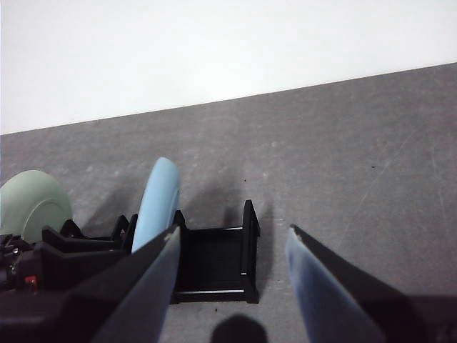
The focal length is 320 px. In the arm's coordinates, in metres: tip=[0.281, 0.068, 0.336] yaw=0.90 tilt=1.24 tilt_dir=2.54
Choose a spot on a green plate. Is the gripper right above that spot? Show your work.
Green plate: at (32, 204)
Going straight down, the gripper lands: below the picture
Gap right in the picture ≈ -0.311 m
Gap up in the picture ≈ 0.220 m
Picture right, in the arm's axes = (cos(yaw), sin(yaw)) = (cos(0.90), sin(0.90)) = (0.622, 0.783)
Picture up, in the arm's axes = (-sin(yaw), cos(yaw)) = (-0.783, 0.622)
Move = gap right × picture right + gap up × picture up = -0.311 × (0.622, 0.783) + 0.220 × (-0.783, 0.622) = (-0.366, -0.107) m
Goal = tip + move = (0.281, 0.068) + (-0.366, -0.107) = (-0.085, -0.039) m
Distance to move = √((-0.366)² + (-0.107)²) = 0.381 m
Lined up (within 0.02 m)? 0.381 ≥ 0.02, so no
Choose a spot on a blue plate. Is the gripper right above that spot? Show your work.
Blue plate: at (158, 201)
Going straight down, the gripper lands: below the picture
Gap right in the picture ≈ -0.112 m
Gap up in the picture ≈ 0.169 m
Picture right, in the arm's axes = (cos(yaw), sin(yaw)) = (cos(0.90), sin(0.90)) = (0.622, 0.783)
Picture up, in the arm's axes = (-sin(yaw), cos(yaw)) = (-0.783, 0.622)
Move = gap right × picture right + gap up × picture up = -0.112 × (0.622, 0.783) + 0.169 × (-0.783, 0.622) = (-0.202, 0.017) m
Goal = tip + move = (0.281, 0.068) + (-0.202, 0.017) = (0.079, 0.085) m
Distance to move = √((-0.202)² + 0.017²) = 0.203 m
Lined up (within 0.02 m)? 0.203 ≥ 0.02, so no
